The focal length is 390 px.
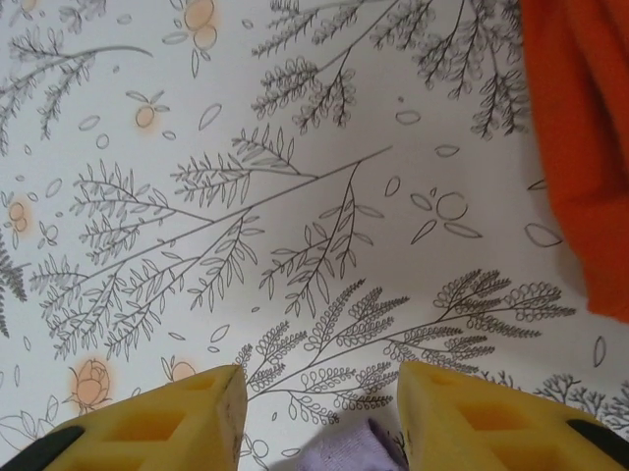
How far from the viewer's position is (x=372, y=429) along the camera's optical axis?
113 mm

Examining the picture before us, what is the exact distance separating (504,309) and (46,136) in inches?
7.40

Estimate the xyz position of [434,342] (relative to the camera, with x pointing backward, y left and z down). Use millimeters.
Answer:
(-108, -33, 31)

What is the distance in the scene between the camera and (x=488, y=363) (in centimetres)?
10.3

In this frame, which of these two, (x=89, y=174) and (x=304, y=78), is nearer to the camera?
(x=304, y=78)

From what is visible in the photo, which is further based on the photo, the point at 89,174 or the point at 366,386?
the point at 89,174

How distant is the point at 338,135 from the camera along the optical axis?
120 mm

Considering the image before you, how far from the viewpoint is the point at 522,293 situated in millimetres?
101

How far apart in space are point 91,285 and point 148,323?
0.104ft

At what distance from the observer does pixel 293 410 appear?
0.122 metres

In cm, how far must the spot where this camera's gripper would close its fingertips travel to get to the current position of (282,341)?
3.3

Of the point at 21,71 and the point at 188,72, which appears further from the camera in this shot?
the point at 21,71

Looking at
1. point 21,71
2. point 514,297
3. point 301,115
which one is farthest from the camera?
point 21,71

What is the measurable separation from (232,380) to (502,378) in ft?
0.234

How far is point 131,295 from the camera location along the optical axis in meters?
0.145

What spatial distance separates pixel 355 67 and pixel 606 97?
0.067m

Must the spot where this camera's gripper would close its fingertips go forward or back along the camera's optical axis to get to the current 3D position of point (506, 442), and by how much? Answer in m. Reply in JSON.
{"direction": "back", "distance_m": 0.035}

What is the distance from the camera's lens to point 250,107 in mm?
130

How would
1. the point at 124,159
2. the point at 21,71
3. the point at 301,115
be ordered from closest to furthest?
the point at 301,115 → the point at 124,159 → the point at 21,71

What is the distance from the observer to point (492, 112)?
0.345 feet

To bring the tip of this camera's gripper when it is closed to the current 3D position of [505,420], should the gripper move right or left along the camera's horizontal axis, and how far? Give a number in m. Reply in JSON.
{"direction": "right", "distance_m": 0.034}

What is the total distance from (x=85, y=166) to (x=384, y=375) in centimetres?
14.0

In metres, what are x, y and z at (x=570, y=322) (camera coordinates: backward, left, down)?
(-0.097, -0.065, 0.022)

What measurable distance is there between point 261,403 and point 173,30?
0.452 ft

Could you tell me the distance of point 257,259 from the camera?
0.127 metres

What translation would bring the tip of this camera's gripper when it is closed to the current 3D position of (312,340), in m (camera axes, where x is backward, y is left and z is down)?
(-0.027, 0.003, -0.002)

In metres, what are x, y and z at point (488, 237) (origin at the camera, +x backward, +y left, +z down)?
(-0.104, -0.047, 0.001)
